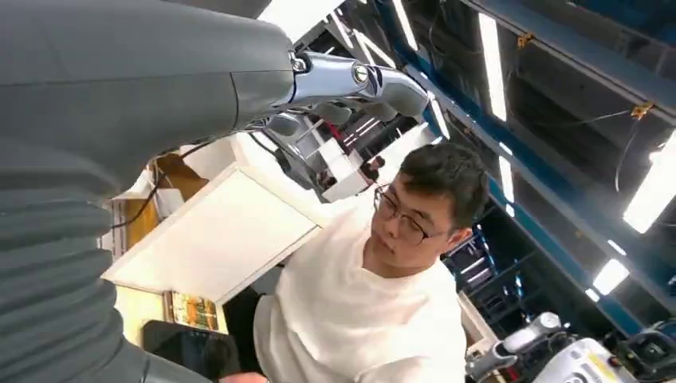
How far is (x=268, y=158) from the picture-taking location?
0.480 m

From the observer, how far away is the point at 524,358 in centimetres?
175.4

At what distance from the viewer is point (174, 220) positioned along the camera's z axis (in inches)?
16.56
